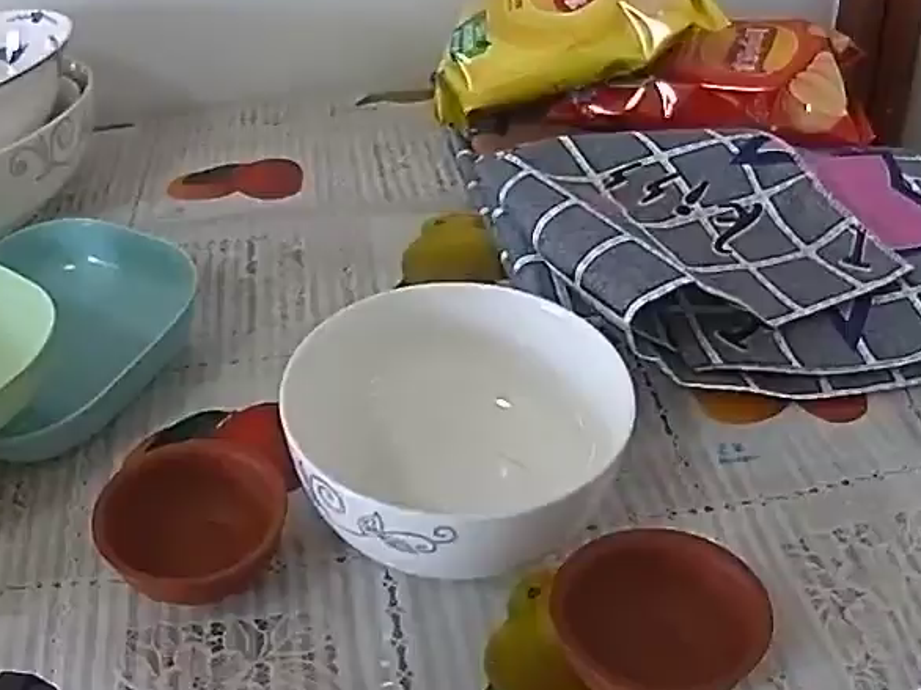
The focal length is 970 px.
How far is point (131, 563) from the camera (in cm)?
32.3
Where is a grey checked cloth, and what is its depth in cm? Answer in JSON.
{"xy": [748, 263], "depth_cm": 45.5}
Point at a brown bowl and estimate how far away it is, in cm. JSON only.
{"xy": [662, 616], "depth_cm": 31.6}
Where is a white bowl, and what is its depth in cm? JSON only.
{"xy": [451, 418], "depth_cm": 39.0}
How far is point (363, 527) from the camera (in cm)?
30.7
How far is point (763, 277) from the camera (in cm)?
44.8
